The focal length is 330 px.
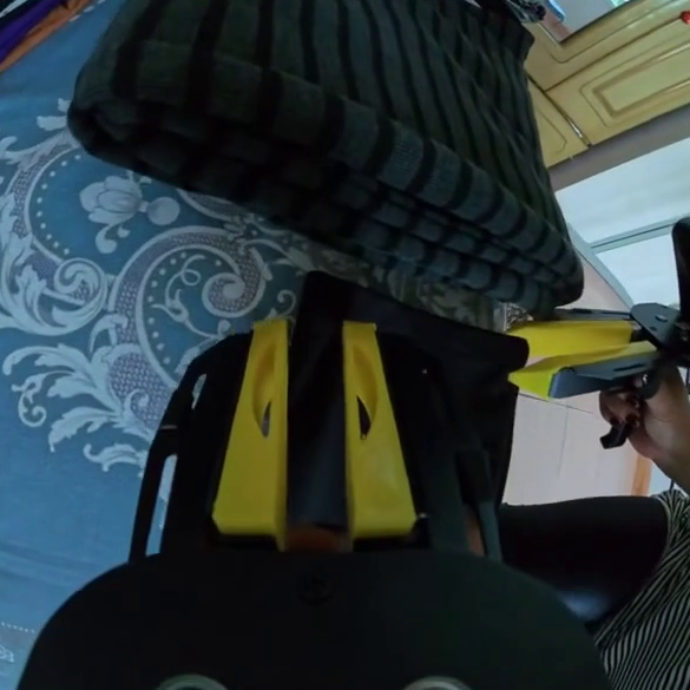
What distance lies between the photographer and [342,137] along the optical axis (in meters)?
0.140

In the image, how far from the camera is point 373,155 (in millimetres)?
153

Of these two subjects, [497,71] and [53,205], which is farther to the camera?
[497,71]

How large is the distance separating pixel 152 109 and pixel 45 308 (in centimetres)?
14.6

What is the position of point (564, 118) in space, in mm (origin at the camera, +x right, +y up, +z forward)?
(984, 967, 1066)

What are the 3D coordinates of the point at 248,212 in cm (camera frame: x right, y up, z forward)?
(-7.0, 9.7, 22.4)

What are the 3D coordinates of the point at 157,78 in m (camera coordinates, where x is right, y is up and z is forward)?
(-0.071, 0.106, 0.091)

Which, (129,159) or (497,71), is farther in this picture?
(497,71)

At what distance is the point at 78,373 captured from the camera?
0.538ft

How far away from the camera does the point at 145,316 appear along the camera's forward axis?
18.7 centimetres

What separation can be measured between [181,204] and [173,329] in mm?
89

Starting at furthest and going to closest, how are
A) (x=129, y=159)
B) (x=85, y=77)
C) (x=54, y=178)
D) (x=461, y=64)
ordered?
(x=461, y=64), (x=54, y=178), (x=129, y=159), (x=85, y=77)

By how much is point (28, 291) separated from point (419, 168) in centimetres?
25.3

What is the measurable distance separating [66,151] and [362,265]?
24.9cm

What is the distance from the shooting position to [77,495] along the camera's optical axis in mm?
155

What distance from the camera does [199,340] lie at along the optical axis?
203 millimetres

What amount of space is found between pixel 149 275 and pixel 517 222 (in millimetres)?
254

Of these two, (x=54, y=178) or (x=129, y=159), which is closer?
(x=129, y=159)

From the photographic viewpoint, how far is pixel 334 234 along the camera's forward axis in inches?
7.54

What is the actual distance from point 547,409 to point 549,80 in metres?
1.536

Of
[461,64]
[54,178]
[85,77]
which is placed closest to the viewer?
[85,77]

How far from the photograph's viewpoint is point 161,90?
3.71 inches

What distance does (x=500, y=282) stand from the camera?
0.825 ft
